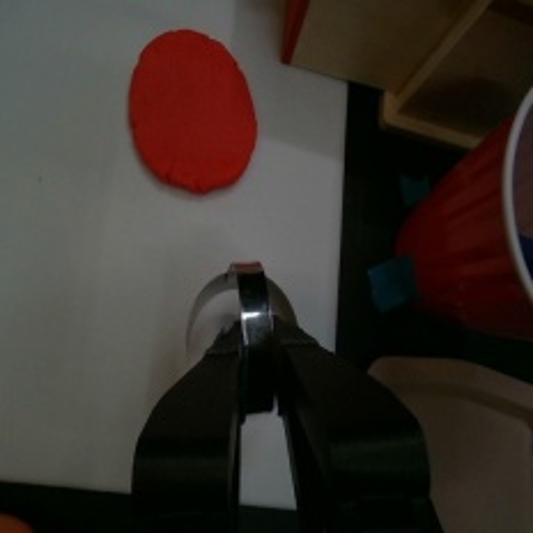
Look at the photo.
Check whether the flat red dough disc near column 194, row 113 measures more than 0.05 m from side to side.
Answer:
yes
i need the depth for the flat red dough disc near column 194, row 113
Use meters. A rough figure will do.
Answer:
0.22 m
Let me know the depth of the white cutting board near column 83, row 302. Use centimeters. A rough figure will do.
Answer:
21 cm
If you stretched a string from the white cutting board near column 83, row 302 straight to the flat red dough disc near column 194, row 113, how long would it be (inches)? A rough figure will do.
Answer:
4 in
